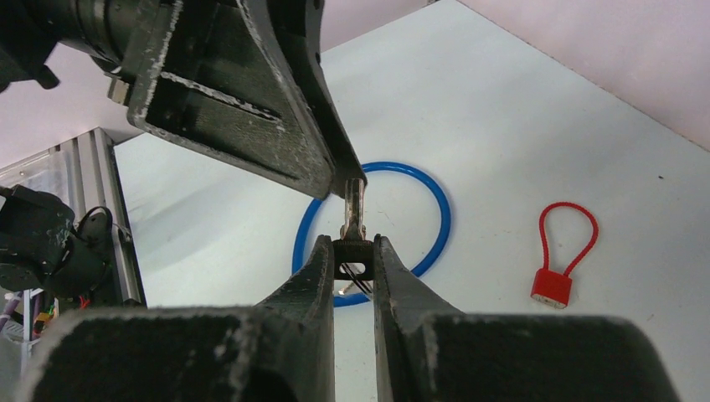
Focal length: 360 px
camera to the spot at (191, 347) distance pls
In millimetres, please. Just the number.
Answer: 33
What is the depth value of the spot at (479, 126) (millimetres)? Just the number.
Answer: 528
What distance separates the spot at (617, 301) from the camera (millimetres)? Just the number.
Answer: 369
Seen from the camera, which is farther off, the spot at (165, 40) or the spot at (534, 165)?
Answer: spot at (534, 165)
please estimate depth for the spot at (664, 300)
In millimetres, please. Just the number.
Answer: 364
Tell me how far it is between the spot at (191, 347) and the spot at (165, 40). In millimetres, please. Just the number.
Answer: 140
Could you estimate how far the spot at (467, 229) is from the camera (millimetres)? Just the number.
Answer: 436
